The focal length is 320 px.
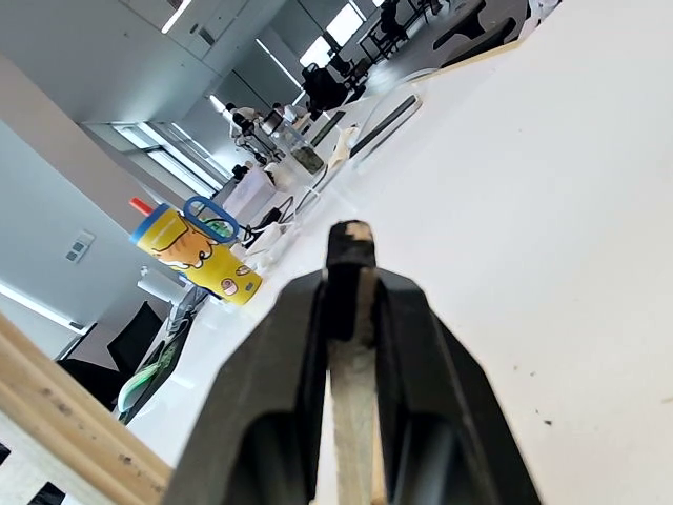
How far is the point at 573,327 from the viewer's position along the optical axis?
13.6cm

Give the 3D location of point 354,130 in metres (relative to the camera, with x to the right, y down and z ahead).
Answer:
(0.028, -0.301, 0.704)

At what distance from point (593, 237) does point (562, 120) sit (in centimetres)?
12.2

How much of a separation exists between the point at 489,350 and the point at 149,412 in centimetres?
63.6

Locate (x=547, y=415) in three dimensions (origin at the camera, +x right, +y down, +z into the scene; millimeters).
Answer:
(79, 57, 123)

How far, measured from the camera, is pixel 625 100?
193mm

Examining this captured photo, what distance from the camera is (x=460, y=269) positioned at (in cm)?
21.0

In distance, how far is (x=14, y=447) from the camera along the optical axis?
148 millimetres

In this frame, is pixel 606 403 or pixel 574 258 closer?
pixel 606 403

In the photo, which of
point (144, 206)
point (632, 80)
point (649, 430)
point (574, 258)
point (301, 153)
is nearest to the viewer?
point (649, 430)

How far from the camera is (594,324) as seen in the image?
5.12 inches

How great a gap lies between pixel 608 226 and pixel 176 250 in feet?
1.767

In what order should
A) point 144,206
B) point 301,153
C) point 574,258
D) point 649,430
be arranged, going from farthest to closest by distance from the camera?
point 301,153
point 144,206
point 574,258
point 649,430

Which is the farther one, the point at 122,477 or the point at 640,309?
the point at 122,477

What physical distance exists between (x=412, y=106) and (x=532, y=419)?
1.699 feet

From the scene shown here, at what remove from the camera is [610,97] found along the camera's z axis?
20.5cm

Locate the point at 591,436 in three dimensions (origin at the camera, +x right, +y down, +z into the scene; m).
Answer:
(0.085, 0.058, 0.109)

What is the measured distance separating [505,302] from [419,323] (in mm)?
119

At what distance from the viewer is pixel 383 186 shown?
420mm

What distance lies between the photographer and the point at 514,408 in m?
0.133

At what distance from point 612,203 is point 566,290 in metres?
0.053

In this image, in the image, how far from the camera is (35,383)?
15.4cm
